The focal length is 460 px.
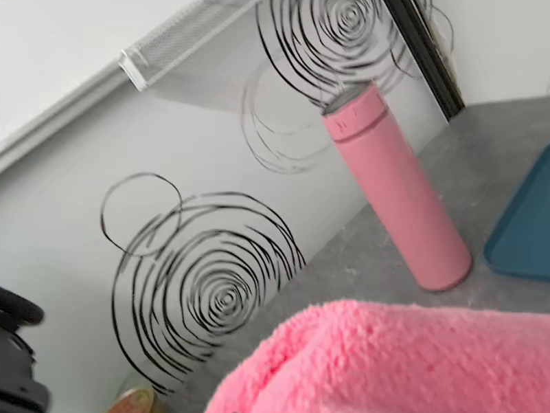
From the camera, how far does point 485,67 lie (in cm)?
79.7

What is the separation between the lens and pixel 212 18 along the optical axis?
0.665 m

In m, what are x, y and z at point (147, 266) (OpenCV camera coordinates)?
(-0.196, 0.083, 0.710)

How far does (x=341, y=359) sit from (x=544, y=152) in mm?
580

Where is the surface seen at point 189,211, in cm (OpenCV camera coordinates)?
(-13.5, 0.5, 72.8)

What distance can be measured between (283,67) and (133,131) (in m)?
0.267

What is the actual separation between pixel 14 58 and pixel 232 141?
12.93 inches

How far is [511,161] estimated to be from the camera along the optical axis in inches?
24.24

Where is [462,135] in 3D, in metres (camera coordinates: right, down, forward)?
(0.307, -0.110, 0.753)

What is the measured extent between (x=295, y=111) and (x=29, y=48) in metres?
0.412

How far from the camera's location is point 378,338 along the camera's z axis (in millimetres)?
80

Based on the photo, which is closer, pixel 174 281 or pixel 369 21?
pixel 174 281

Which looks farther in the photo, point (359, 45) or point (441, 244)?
point (359, 45)

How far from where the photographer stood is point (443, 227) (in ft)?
1.603

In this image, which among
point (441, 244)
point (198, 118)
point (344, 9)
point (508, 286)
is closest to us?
point (508, 286)

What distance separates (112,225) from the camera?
68.5 cm

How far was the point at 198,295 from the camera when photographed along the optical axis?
74.4 cm

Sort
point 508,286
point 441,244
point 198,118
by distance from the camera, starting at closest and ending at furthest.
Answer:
1. point 508,286
2. point 441,244
3. point 198,118

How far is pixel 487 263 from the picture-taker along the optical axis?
18.93 inches

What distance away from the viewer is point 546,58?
2.286 ft

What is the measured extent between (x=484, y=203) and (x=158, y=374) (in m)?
0.526

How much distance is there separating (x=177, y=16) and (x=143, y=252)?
329 millimetres
